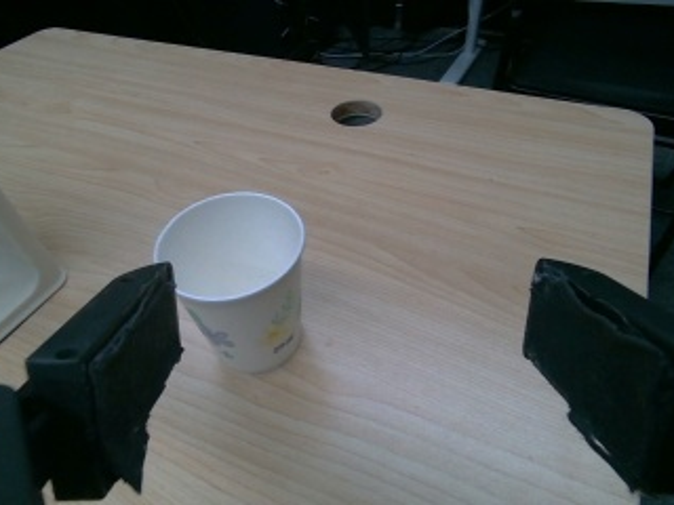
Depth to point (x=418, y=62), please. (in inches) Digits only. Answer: 80.2
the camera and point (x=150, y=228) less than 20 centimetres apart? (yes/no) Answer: No.
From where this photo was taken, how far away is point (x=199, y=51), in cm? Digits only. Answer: 57.6
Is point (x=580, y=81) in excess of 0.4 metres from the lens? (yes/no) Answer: Yes.
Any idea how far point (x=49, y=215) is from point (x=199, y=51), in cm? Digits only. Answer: 31.6
